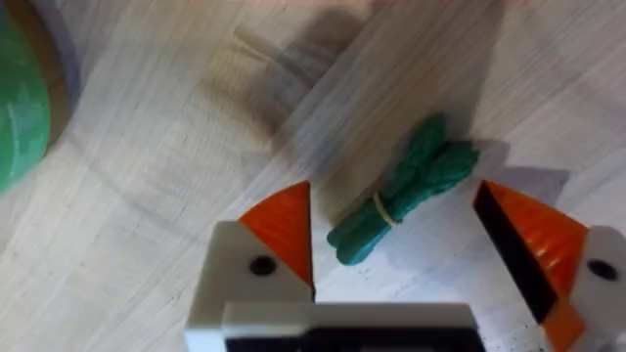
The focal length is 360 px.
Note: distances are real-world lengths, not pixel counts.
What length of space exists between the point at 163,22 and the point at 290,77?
2.57 inches

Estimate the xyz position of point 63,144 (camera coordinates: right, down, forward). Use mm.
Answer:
(-144, -21, 207)

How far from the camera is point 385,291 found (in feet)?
0.82

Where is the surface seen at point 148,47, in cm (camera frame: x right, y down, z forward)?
(-8.0, -6.5, 17.6)

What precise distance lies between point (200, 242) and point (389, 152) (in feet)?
0.45

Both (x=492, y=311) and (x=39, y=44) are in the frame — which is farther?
(x=492, y=311)

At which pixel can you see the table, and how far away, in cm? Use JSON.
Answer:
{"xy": [176, 196], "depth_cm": 22.0}

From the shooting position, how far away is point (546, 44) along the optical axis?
0.532 ft

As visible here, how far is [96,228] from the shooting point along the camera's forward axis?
0.784ft

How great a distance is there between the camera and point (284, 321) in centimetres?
9.8

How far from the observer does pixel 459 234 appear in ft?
0.72

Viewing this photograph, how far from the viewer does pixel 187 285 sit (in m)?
0.26

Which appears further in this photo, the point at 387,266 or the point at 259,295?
the point at 387,266

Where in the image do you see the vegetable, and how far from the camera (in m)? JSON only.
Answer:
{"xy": [403, 191], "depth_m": 0.183}

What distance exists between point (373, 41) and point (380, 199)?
0.08 metres

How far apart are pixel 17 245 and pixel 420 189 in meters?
0.28

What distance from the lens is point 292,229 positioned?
0.486ft

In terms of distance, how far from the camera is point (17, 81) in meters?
0.14

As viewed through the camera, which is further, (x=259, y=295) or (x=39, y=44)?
(x=39, y=44)
